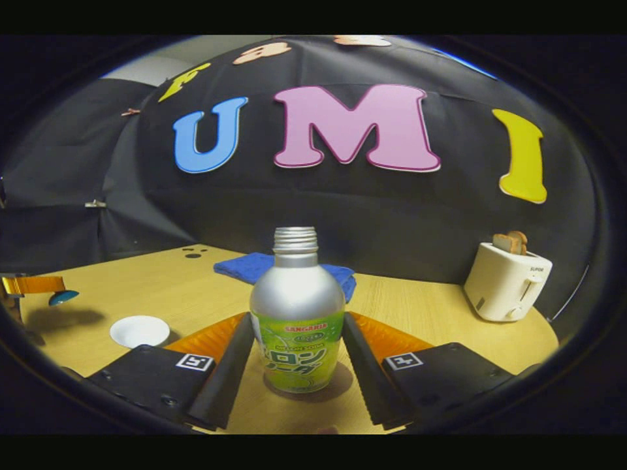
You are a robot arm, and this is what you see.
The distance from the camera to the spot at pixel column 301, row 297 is 11.4 cm.
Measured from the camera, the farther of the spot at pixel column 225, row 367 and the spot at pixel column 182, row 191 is the spot at pixel column 182, row 191.
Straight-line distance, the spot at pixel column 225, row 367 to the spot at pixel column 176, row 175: 84.6 cm.
